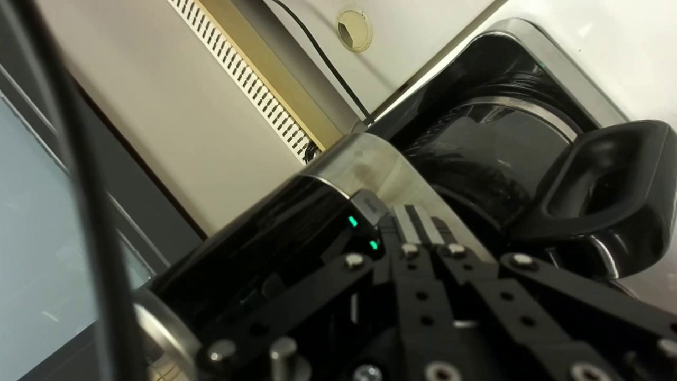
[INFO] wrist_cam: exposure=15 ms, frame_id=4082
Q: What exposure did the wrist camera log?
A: The log gives an exposure of 15 ms.
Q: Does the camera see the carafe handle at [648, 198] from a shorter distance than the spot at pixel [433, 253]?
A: no
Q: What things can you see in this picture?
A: There is a black and silver coffee maker with a carafe, dark cables, a white surface with a round beige fitting, a slotted pale strip, and the black gripper.
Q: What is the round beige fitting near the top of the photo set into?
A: A white surface
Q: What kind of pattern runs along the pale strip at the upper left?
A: It has rows of small dark slots repeating along its length.
